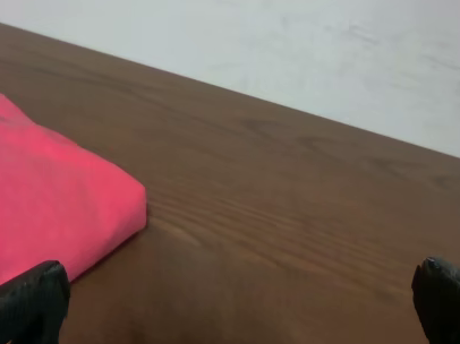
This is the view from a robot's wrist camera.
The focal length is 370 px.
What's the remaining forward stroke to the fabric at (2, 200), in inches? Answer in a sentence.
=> Along the gripper's pointing direction, the fabric at (2, 200) lies ahead of the fingertips by 5.0 in.
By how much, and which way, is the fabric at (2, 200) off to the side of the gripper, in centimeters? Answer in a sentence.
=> The horizontal offset in the image from the tool tip to the fabric at (2, 200) is 15.6 cm left.
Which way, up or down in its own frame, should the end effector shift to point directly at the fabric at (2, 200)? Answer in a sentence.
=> In the end effector's frame, pointing straight at the fabric at (2, 200) requires the gripper to move down.
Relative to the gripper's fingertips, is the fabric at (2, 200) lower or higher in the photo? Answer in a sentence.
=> In the photo, the fabric at (2, 200) appears higher than the gripper's fingertips.
